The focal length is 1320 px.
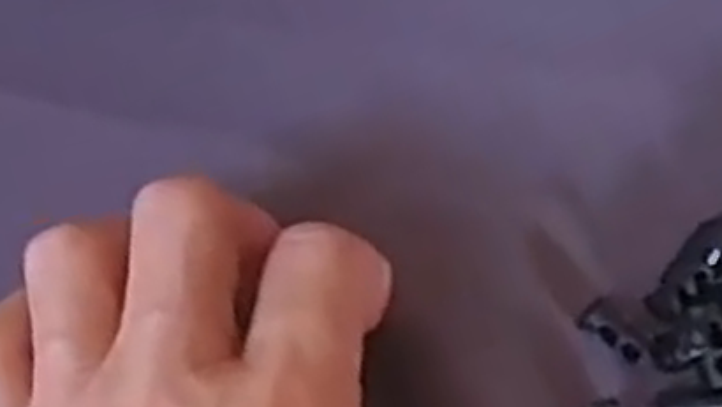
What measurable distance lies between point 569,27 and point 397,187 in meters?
0.061

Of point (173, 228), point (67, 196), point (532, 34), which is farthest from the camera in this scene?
point (532, 34)

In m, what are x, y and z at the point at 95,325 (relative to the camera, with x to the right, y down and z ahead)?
(-0.049, 0.023, 0.244)

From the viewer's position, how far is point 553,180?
31.0cm

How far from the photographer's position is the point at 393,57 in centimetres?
31.3

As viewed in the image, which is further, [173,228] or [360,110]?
[360,110]

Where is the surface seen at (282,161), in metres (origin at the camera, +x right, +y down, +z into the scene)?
(-0.018, -0.010, 0.300)

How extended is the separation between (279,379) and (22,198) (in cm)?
9.1

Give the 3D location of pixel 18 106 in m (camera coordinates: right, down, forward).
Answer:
(-0.079, -0.022, 0.297)

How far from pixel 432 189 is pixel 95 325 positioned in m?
0.093

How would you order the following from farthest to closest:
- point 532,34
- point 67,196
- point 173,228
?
point 532,34 → point 67,196 → point 173,228

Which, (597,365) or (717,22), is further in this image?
(717,22)

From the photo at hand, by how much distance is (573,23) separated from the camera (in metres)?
0.324

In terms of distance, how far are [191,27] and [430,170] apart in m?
0.065

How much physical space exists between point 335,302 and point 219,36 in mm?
92

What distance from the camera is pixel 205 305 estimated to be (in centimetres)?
23.9

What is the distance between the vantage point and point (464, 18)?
12.61 inches

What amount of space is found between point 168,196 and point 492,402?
8.8 centimetres

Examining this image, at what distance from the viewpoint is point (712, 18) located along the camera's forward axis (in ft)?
1.081

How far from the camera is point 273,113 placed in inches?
11.95

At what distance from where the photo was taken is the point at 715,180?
313mm

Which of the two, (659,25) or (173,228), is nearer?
(173,228)

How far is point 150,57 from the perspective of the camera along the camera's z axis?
305 mm
